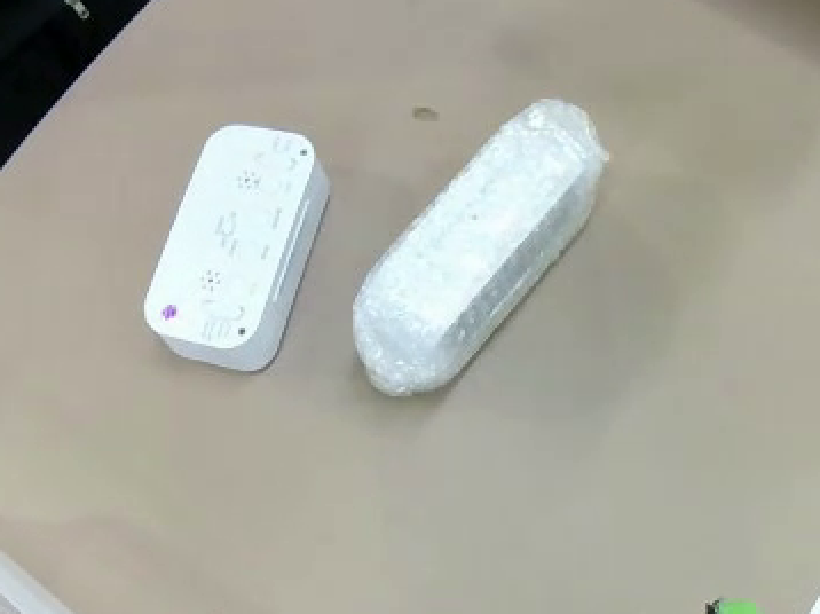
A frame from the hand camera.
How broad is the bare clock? My estimate is 8.0 cm.
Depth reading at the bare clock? I'd estimate 44.5 cm.
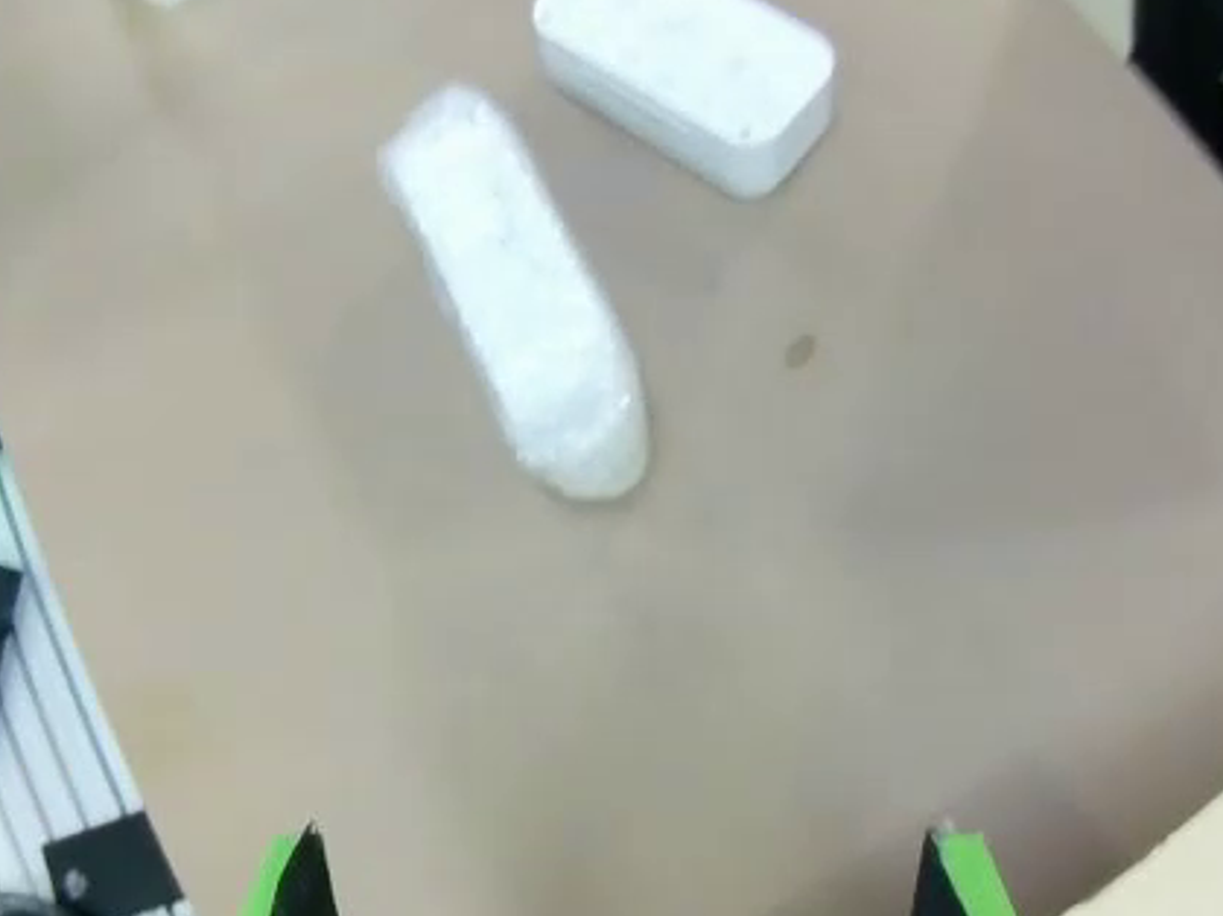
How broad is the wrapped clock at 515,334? My estimate is 5.3 cm.
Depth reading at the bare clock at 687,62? I'd estimate 42.5 cm.
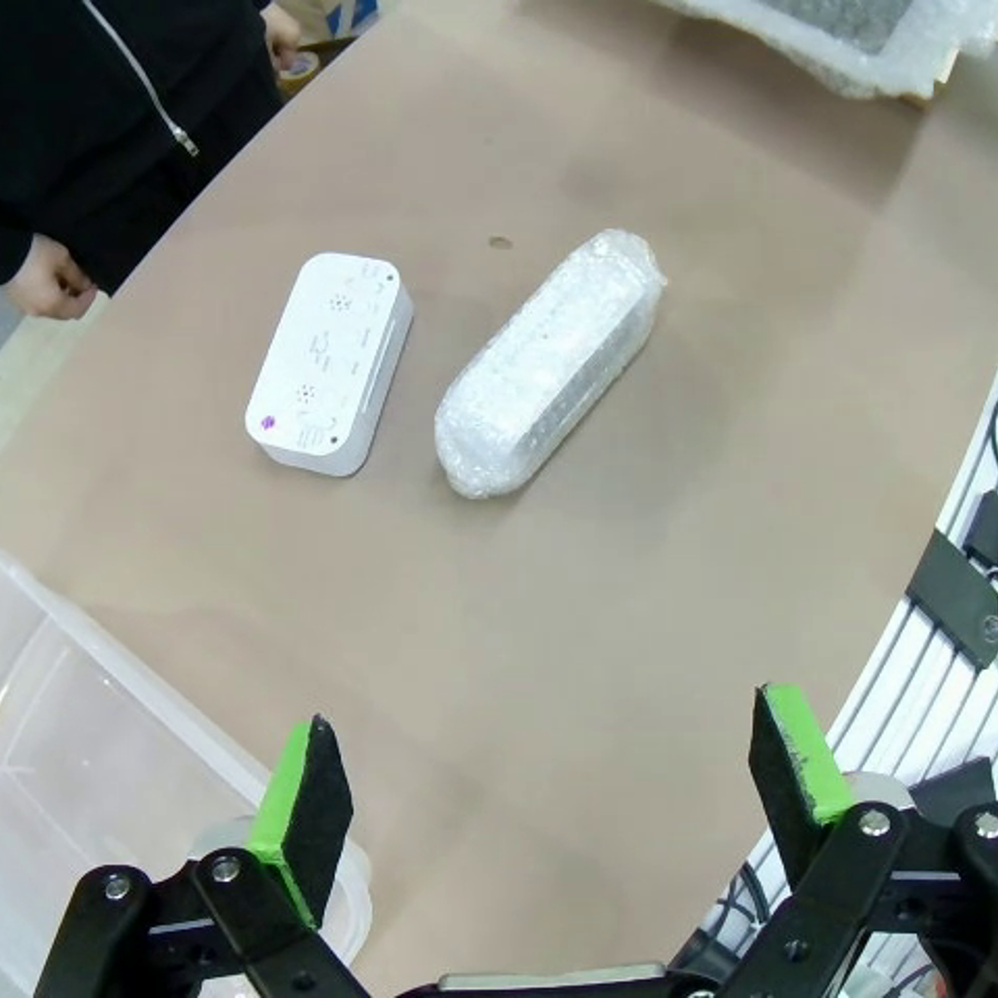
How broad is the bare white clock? My estimate is 8.0 cm.
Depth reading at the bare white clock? I'd estimate 44.5 cm.
